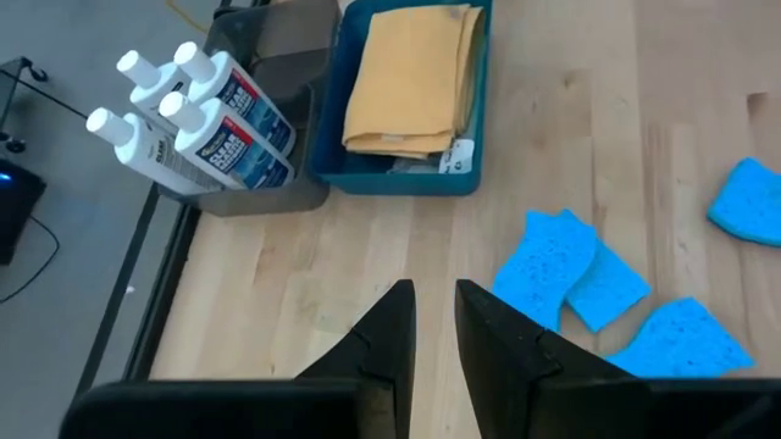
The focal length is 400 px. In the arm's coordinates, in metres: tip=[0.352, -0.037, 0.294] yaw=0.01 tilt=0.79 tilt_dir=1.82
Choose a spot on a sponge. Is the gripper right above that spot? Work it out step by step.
Sponge: at (681, 346)
Spot straight below the gripper: (479, 365)
Error right in the image: about 0.167 m
Error up in the image: about 0.008 m
Image right, in the arm's axes = (cos(yaw), sin(yaw)) = (cos(0.01), sin(0.01)) = (1.000, 0.010)
Image up, in the arm's axes = (-sin(yaw), cos(yaw)) = (-0.010, 1.000)
Move = error right * image right + error up * image up = 0.167 * (1.000, 0.010) + 0.008 * (-0.010, 1.000) = (0.167, 0.010) m
Goal = tip + move = (0.352, -0.037) + (0.167, 0.010) = (0.519, -0.027) m
Length of the move = sqrt(0.167^2 + 0.010^2) = 0.167 m
Lined up (within 0.02 m)? 0.167 >= 0.02, so no
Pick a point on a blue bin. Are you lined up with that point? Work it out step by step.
Blue bin: at (337, 164)
Spot straight below the gripper: (479, 365)
Error right in the image: about -0.145 m
Error up in the image: about 0.228 m
Image right, in the arm's axes = (cos(yaw), sin(yaw)) = (cos(0.01), sin(0.01)) = (1.000, 0.010)
Image up, in the arm's axes = (-sin(yaw), cos(yaw)) = (-0.010, 1.000)
Move = error right * image right + error up * image up = -0.145 * (1.000, 0.010) + 0.228 * (-0.010, 1.000) = (-0.147, 0.227) m
Goal = tip + move = (0.352, -0.037) + (-0.147, 0.227) = (0.205, 0.190) m
Length of the move = sqrt((-0.147)^2 + 0.227^2) = 0.270 m
Lined up (within 0.02 m)? 0.270 >= 0.02, so no
